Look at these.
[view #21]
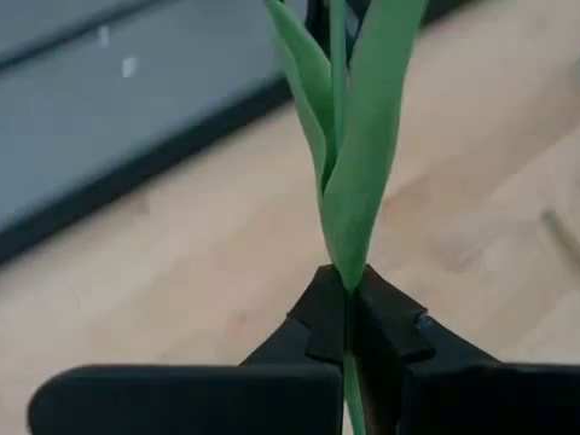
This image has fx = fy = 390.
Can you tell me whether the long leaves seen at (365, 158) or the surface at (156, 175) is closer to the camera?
The long leaves seen at (365, 158).
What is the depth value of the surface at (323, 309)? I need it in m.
0.077 m.
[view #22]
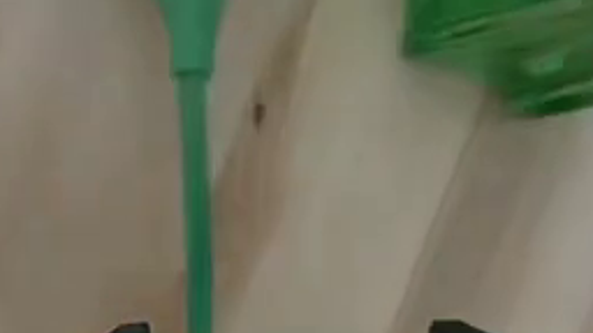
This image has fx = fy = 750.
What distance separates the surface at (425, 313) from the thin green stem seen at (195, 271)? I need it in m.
0.052 m.
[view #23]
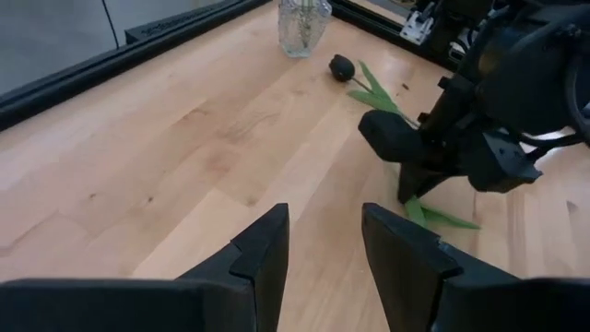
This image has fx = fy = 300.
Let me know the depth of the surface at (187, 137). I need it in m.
0.353 m.
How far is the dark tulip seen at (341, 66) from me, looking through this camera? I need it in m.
0.493 m.
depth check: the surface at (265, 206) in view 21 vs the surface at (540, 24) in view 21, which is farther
The surface at (540, 24) in view 21.
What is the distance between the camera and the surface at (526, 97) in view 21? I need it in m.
0.354 m.
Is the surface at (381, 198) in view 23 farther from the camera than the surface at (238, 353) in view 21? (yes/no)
Yes.
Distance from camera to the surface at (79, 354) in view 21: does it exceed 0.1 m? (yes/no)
Yes.
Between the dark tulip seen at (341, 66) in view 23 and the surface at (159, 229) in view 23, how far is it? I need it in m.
0.372 m.
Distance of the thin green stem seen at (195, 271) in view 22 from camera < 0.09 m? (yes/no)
No.
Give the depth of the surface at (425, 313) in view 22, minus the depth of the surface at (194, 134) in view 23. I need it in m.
-0.197 m.
